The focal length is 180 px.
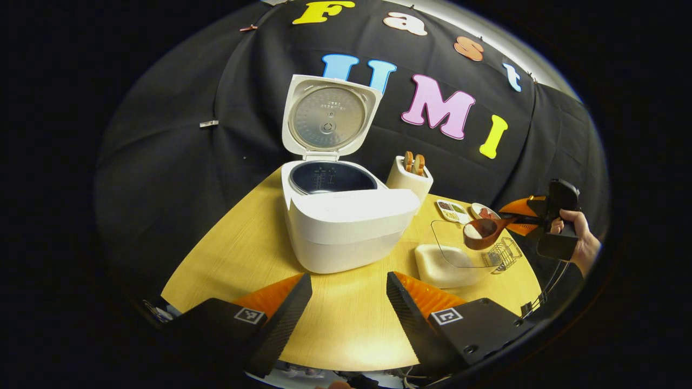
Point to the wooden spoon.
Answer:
(484,231)

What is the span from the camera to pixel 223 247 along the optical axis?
320 mm

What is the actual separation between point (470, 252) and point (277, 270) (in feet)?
1.85

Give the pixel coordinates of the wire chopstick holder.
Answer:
(502,253)

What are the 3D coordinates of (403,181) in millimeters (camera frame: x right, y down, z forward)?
(170, -59, 509)

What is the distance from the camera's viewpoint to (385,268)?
37.0 centimetres

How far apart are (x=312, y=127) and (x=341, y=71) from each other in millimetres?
454

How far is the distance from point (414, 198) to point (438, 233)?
0.32 m

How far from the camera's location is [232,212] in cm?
43.5

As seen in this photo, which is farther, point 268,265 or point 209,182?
point 209,182

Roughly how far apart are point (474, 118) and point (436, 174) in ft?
1.40

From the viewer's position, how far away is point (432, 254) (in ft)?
1.26

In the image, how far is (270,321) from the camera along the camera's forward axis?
66mm

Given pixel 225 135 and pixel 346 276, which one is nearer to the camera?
pixel 346 276

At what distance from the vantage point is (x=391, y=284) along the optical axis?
12.8 centimetres

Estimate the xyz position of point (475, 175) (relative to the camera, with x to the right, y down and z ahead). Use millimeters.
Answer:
(743, -155, 797)

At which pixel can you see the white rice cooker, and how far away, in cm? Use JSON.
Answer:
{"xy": [346, 221], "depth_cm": 23.1}

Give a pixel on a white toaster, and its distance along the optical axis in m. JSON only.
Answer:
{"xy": [410, 181], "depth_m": 0.499}

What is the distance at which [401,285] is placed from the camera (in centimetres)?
11.5

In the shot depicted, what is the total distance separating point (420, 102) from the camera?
0.62 meters

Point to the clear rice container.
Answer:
[451, 256]

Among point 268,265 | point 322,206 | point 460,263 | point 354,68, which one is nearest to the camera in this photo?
point 322,206
